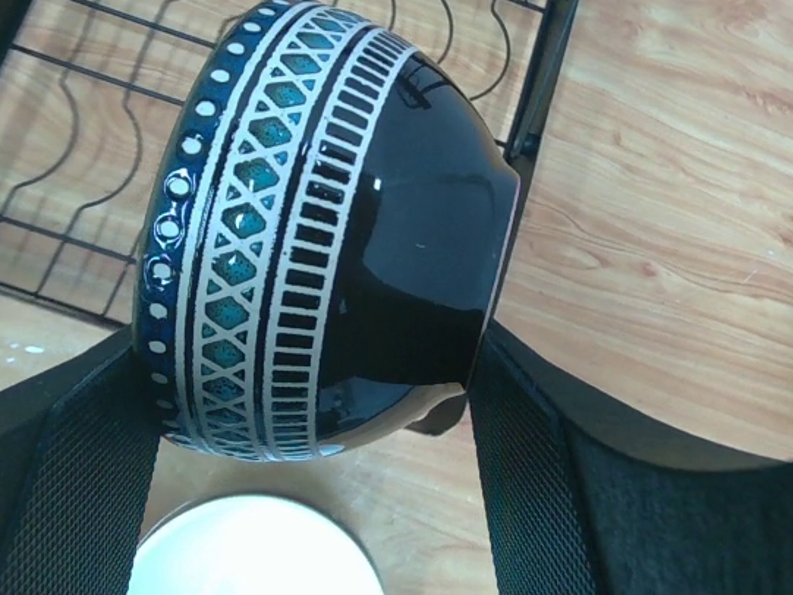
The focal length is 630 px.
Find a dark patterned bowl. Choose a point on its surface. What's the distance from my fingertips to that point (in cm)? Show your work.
Where the fingertips would meet: at (319, 322), depth ≈ 14.9 cm
Dark patterned bowl: at (326, 235), depth ≈ 10.2 cm
Forward = object depth - fingertip depth = 10.2 - 14.9 = -4.7 cm
Right of the fingertips ≈ 0.3 cm
Down from the fingertips ≈ -2.0 cm
Straight-line distance = √(forward² + right² + down²) = √((-4.7)² + 0.3² + (-2.0)²) = 5.1 cm
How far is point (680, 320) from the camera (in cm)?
37.6
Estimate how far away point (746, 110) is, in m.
0.405
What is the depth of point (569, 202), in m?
0.382
